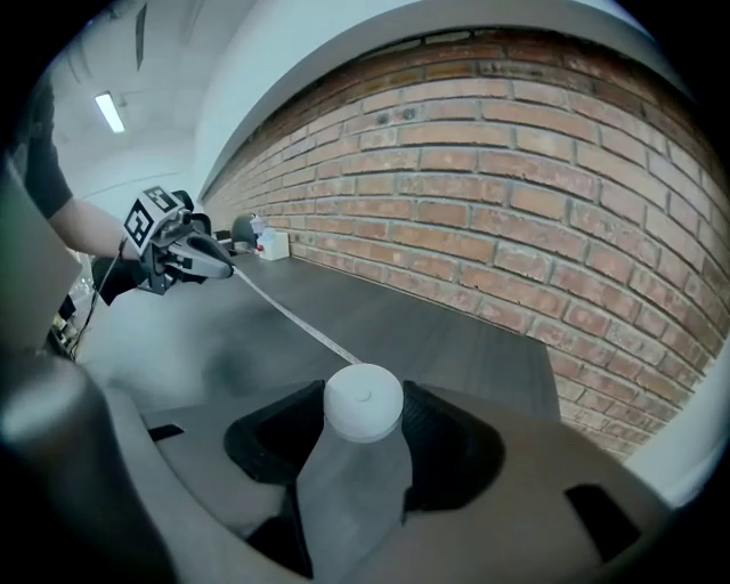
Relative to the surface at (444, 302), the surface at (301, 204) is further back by 21.4 cm.
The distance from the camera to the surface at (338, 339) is 28.6 cm.
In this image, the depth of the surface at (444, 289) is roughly 39.0 cm.
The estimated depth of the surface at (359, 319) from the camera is 34.0 cm.
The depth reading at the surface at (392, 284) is 47.4 cm.
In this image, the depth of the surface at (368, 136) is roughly 36.7 cm.
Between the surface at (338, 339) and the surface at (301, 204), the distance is 57.3 cm.
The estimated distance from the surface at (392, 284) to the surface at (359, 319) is 17.8 cm.
